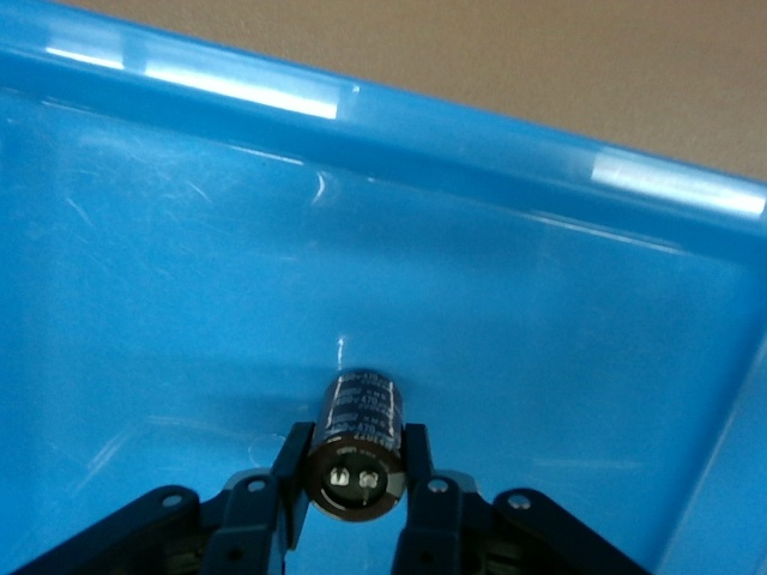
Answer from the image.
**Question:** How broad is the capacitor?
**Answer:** Roughly 2.6 cm.

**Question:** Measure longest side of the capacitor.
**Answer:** Estimated 5.0 cm.

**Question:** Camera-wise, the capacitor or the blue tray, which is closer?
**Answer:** The capacitor is in front.

